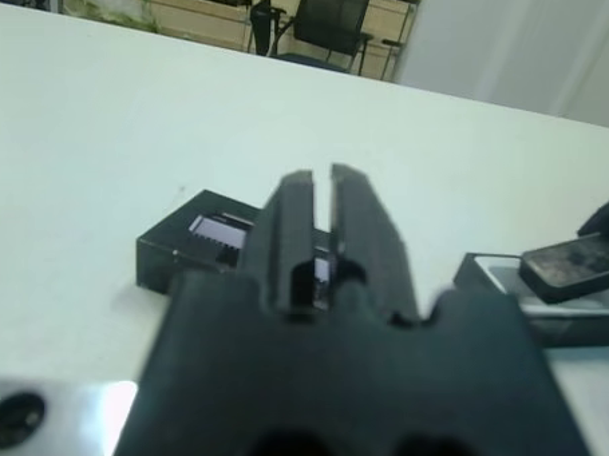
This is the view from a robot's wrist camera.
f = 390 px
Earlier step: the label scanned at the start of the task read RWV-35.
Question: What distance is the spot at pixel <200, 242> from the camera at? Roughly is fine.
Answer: The camera is 18 centimeters from the spot at pixel <200, 242>.

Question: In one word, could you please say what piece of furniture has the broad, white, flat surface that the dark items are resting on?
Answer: Table

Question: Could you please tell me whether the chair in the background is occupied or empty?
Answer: It is empty

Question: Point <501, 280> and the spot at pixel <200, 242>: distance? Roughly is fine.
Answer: About 15 centimeters.

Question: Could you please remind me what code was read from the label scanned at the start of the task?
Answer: The label scanned at the start read RWV-35.

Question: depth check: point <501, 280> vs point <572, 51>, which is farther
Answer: My answer is point <572, 51>.

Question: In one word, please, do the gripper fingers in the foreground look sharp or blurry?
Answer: Blurry

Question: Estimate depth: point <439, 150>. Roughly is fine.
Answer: 43 centimeters.

